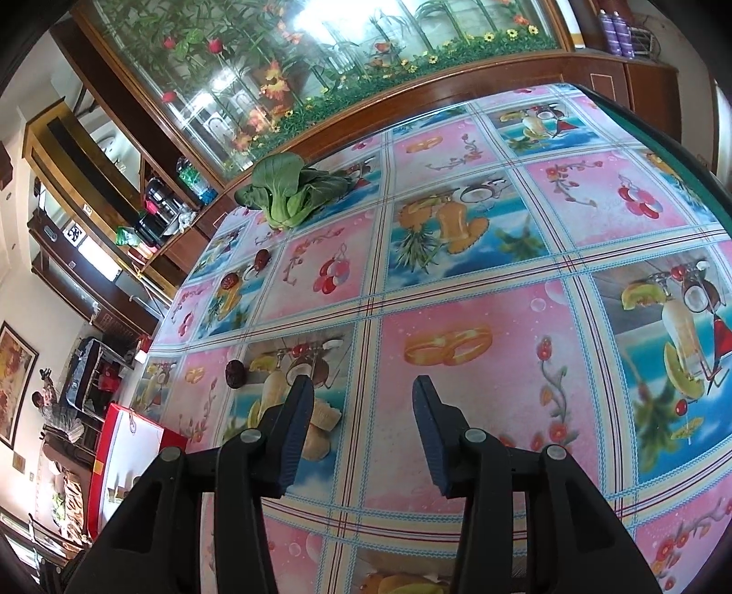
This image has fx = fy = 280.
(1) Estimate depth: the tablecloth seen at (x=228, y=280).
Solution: 36 centimetres
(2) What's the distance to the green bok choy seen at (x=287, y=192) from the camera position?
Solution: 33 centimetres
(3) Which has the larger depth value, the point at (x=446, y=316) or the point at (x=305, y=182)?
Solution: The point at (x=305, y=182)
